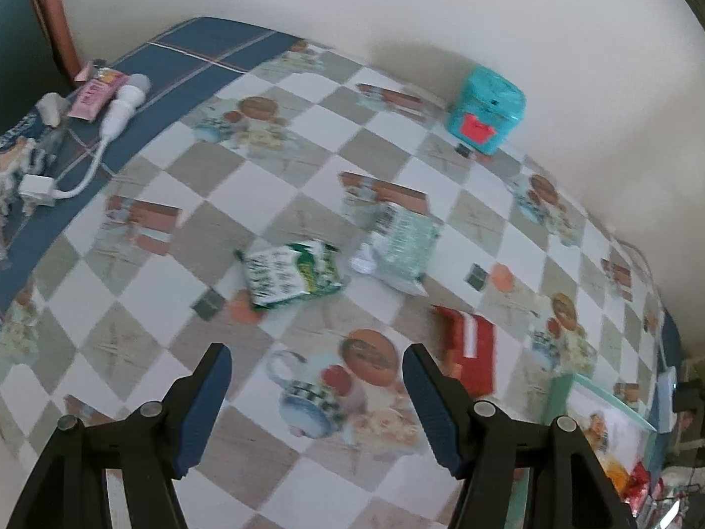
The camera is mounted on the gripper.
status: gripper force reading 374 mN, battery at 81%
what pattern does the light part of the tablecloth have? it has grey and white checks with printed pictures of cups and teapots.
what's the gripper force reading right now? the gripper force reading is 374 mN.
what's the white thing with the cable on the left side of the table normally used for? it looks like a light bulb in a corded holder, which is used for lighting.
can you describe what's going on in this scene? a two-fingered black gripper is reaching over a table covered with a patterned cloth. a few small packs are lying in the middle, with a teal container near the wall. there's more clutter at the left edge and in the bottom right corner.
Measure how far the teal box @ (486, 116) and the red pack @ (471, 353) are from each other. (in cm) 26.6 cm.
